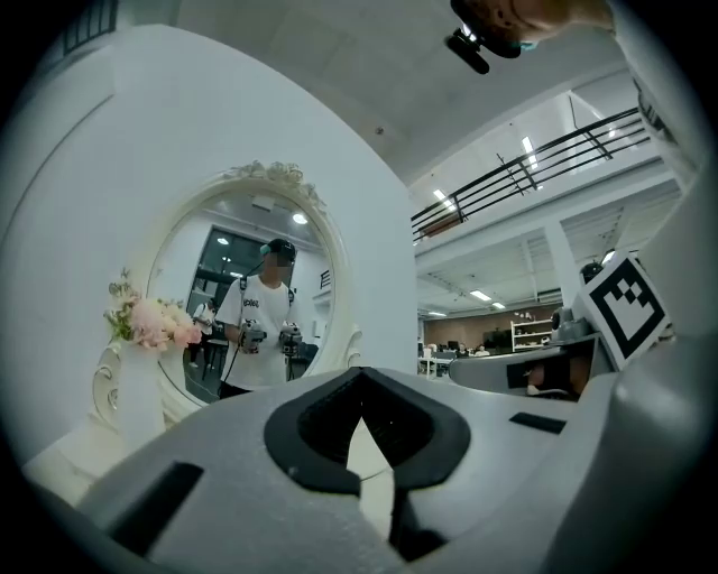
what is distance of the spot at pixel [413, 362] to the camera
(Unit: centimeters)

63.4 cm.

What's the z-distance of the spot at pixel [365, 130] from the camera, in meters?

3.104 m.

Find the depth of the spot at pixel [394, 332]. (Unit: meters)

0.594 m.

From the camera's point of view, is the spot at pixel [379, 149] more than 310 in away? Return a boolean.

False

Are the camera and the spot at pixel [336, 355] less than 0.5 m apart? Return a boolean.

True

